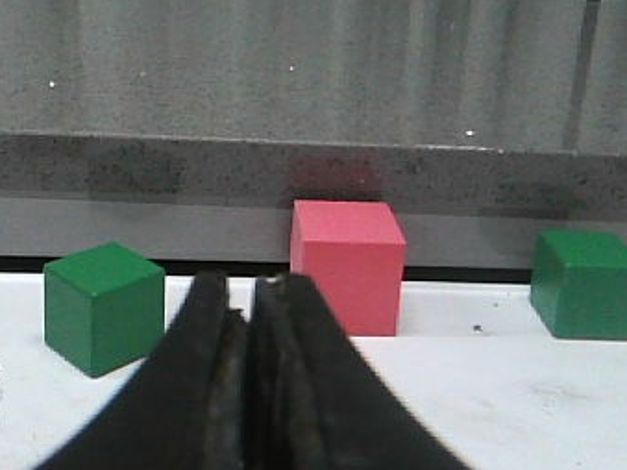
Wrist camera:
- the spot at pixel column 34, row 221 depth estimate: 57.9 cm
- the spot at pixel column 420, row 446 distance from lens: 7.8 cm
- range to the spot at pixel column 320, row 282: 52.8 cm
